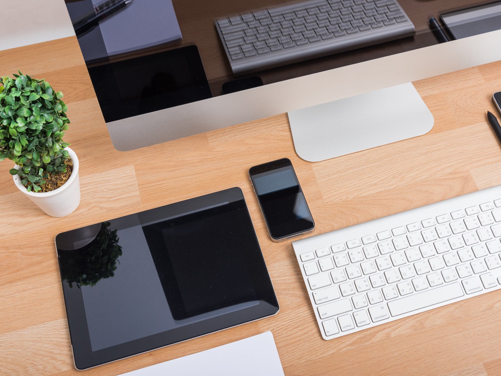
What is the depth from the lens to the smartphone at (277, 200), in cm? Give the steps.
Edge pixels: (268, 162), (294, 236)
True size parallel to the image plane ~ 11.6 cm
Apparent size = sqrt((294 - 268)**2 + (236 - 162)**2) = 78 px
Focal length ~ 480 px
Distance = focal length * true size / apparent size = 480 * 11.6 / 78 = 71.4 cm
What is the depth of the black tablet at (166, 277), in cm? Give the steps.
Edge pixels: (64, 301), (260, 248)
True size parallel to the image plane ~ 27.4 cm
Apparent size = sqrt((260 - 64)**2 + (301 - 248)**2) = 203 px
Distance = focal length * true size / apparent size = 480 * 27.4 / 203 = 64.8 cm
